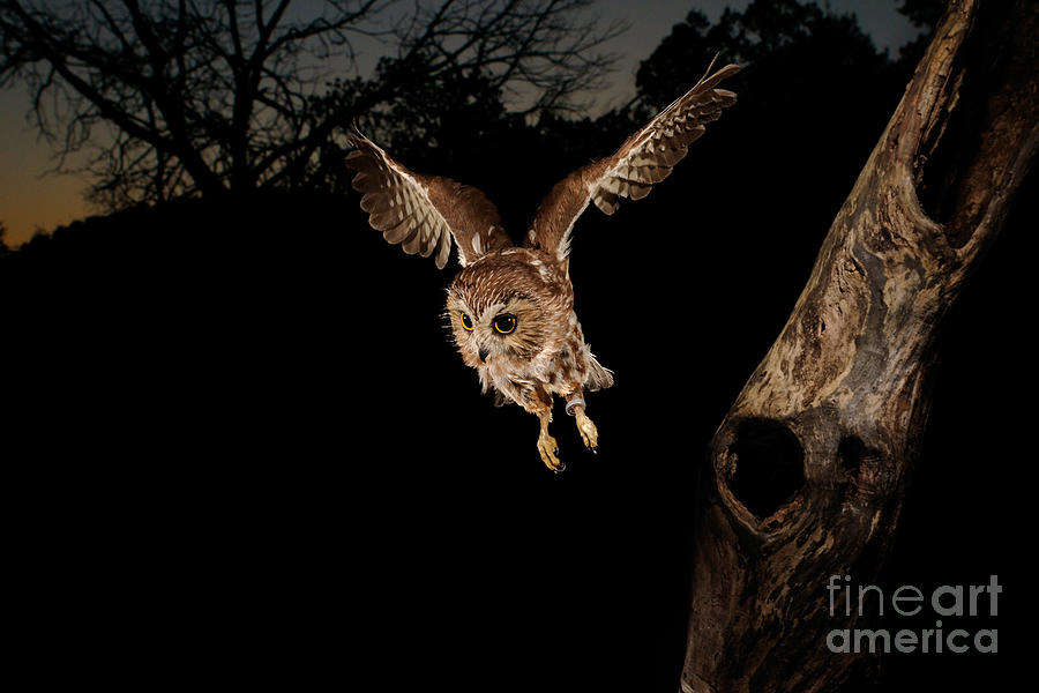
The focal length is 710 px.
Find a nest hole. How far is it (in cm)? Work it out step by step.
Position in the image: (764, 467)
Edges: (763, 518), (765, 419)
Size in pixels = √((765 - 763)² + (518 - 419)²) = 99 px
Actual size ≈ 6.3 cm
Distance = focal length · actual size / size in pixels = 710 · 6.3 / 99 = 45.2 cm
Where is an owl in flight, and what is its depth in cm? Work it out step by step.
Position in the image: (533, 270)
Edges: (457, 347), (727, 66)
Size in pixels = √((727 - 457)² + (347 - 66)²) = 390 px
Actual size ≈ 24.3 cm
Distance = focal length · actual size / size in pixels = 710 · 24.3 / 390 = 44.2 cm
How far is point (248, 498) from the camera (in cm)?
56.2
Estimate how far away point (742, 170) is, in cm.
53.1
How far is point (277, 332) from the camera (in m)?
0.623
